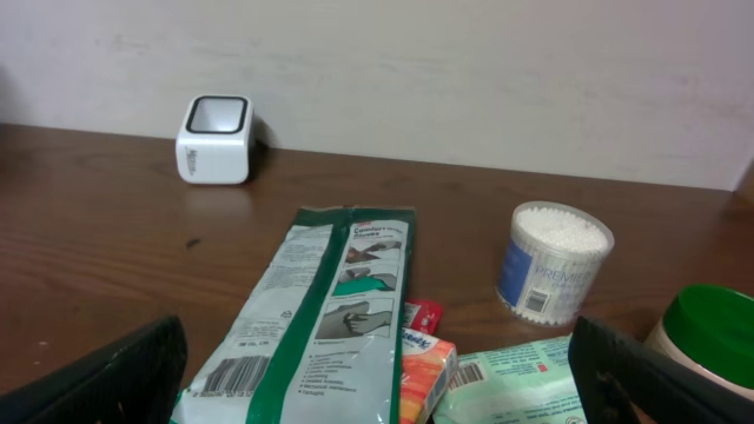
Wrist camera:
At the same distance, could all of the barcode at column 233, row 378 be captured in a frame sized to just contain the boxy white scanner at column 216, row 136?
Yes.

For the slowest grab of the boxy white scanner at column 216, row 136, should the gripper parked at the left or right edge of the picture be used?
Right.

